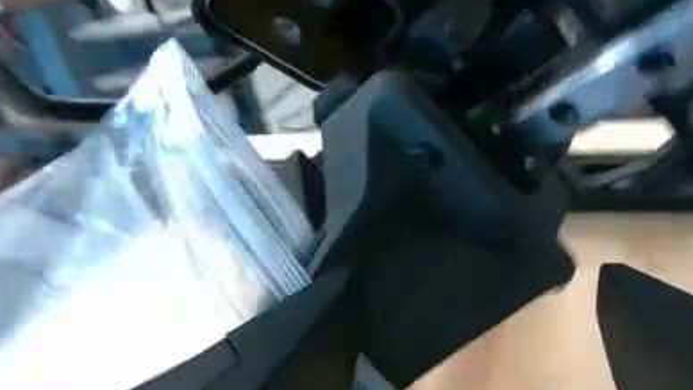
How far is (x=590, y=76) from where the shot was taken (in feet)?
0.340

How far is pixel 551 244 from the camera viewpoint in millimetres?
119

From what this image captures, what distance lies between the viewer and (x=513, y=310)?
0.405ft

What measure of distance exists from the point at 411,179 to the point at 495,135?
21 mm

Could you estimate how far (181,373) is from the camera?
0.224ft

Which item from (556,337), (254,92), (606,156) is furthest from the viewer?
(254,92)

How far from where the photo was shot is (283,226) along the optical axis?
0.136m

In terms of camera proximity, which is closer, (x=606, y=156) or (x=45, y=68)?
(x=606, y=156)

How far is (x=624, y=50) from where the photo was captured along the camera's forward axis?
98 mm

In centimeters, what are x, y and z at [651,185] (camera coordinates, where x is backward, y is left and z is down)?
(-45.3, -25.3, -0.8)

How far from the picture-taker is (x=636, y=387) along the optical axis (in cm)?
8.6

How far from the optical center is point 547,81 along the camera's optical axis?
112 millimetres

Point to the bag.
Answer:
(59, 278)

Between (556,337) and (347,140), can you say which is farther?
(556,337)

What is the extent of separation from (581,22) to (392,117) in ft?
0.131

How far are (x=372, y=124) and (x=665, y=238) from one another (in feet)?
1.316

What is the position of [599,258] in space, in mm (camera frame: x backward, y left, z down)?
(-429, -196, 49)

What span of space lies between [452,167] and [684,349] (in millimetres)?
54
